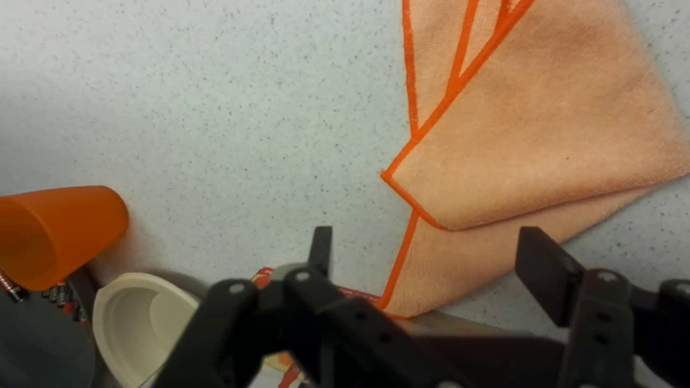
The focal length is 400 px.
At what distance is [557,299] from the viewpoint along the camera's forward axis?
0.434ft

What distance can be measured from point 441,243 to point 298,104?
140 millimetres

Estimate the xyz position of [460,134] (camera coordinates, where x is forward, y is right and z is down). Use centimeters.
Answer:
(24.6, 7.1, -3.8)

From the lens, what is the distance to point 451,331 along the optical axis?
0.280 meters

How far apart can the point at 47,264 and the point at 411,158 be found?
303 millimetres

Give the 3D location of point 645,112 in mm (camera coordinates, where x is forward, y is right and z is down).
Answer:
(205, 155, -43)

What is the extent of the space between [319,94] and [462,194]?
118mm

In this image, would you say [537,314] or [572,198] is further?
[537,314]

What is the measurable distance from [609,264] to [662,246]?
2.9cm

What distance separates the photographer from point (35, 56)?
1.131ft

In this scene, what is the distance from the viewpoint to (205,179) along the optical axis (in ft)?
1.072

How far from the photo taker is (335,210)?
0.978ft

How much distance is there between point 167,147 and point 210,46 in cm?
9.4

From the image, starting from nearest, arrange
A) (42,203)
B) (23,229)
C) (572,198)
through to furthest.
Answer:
(572,198) < (42,203) < (23,229)

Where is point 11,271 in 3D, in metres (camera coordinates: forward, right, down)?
(0.319, -0.271, 0.061)

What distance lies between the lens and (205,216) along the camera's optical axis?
33.9 cm

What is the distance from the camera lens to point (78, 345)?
434 millimetres

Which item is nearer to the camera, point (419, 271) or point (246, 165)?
point (419, 271)

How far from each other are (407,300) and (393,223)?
0.190 feet

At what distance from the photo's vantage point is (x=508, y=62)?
0.223 m

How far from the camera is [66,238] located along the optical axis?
0.986 ft

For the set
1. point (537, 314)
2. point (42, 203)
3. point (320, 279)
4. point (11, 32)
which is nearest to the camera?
point (320, 279)

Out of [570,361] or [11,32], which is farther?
[11,32]
